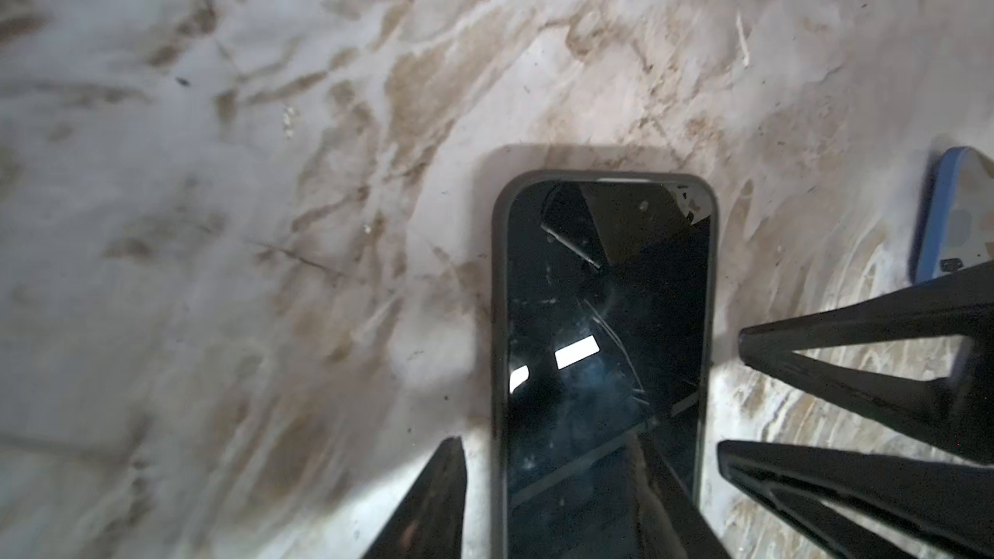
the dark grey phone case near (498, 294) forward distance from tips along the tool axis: 2.5 cm
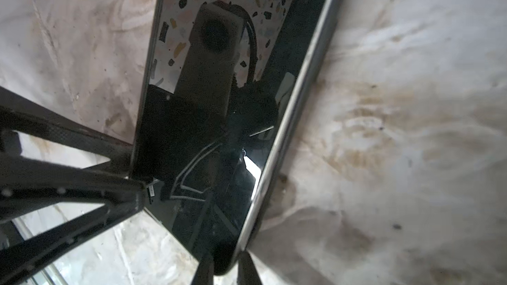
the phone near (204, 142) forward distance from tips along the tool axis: 2.6 cm
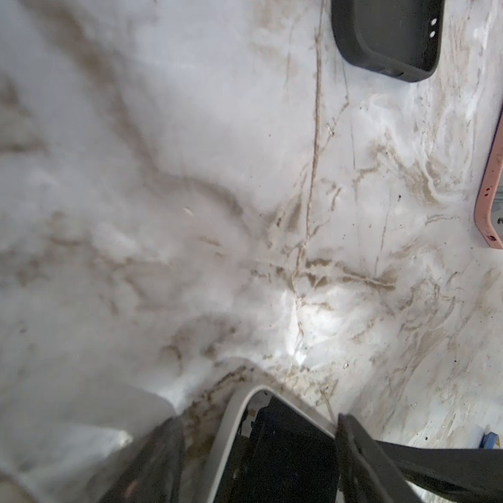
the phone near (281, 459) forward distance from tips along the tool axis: 1.2 cm
